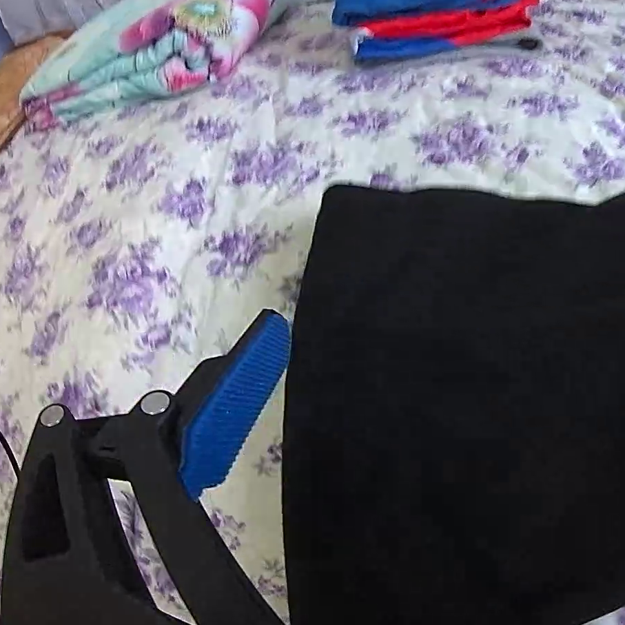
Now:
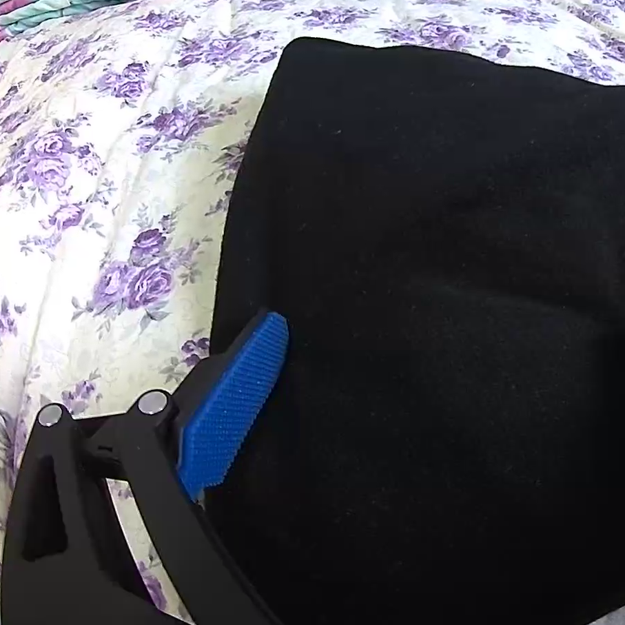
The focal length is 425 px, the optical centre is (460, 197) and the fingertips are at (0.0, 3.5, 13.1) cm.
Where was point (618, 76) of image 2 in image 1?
out of view
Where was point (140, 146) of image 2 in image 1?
[210, 270]
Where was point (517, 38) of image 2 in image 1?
[536, 136]
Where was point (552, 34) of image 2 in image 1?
[571, 125]
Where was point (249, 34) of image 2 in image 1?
[293, 147]
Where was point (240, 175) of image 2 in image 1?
[298, 311]
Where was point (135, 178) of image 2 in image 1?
[210, 303]
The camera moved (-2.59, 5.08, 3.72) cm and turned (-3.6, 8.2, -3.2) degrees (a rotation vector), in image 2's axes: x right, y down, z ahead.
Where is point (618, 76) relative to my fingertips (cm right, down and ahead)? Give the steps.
In image 1: out of view, so can't triangulate
Estimated depth: about 27.7 cm
Right of the camera: about 11.1 cm
Down from the camera: about -8.5 cm
Offset = (right, down, depth) - fingertips = (11.1, -8.5, 27.7) - (0.0, 3.5, 13.1) = (11.1, -12.0, 14.6) cm
Would the fingertips close on that exact spot? no
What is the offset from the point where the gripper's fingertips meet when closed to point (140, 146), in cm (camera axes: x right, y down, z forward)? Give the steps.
In image 1: (210, 270)
Lens distortion: too large to triangulate
Estimated depth: about 17.8 cm
Right of the camera: about -17.1 cm
Down from the camera: about -2.7 cm
Offset = (right, down, depth) - fingertips = (-17.1, -2.7, 17.8) - (0.0, 3.5, 13.1) = (-17.1, -6.2, 4.7) cm
Would the fingertips close on that exact spot? no
